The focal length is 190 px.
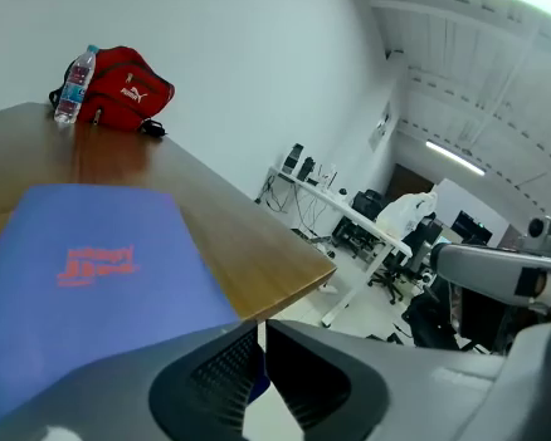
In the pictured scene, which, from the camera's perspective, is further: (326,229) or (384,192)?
(384,192)

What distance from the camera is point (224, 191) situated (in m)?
0.370

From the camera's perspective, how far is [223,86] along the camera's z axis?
0.871 meters

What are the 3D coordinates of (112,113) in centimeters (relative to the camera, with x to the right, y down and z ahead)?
(-48.0, -33.6, 41.4)

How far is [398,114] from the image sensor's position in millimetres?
2477

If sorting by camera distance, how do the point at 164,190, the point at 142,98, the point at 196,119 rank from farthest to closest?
the point at 196,119 > the point at 142,98 > the point at 164,190

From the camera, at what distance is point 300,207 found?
191.2 cm

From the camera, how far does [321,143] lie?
72.47 inches

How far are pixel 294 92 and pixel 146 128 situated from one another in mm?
1080

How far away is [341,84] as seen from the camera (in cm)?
153.8

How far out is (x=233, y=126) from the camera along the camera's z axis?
3.478ft

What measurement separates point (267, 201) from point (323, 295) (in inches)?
40.32

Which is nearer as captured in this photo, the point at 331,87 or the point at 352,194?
the point at 331,87

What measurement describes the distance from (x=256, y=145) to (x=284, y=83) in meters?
0.464

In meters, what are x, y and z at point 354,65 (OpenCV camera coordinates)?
(0.775, -1.472, 1.497)

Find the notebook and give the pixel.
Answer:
(87, 278)

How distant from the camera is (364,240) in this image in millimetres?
3380

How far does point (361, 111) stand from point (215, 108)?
74.54 inches
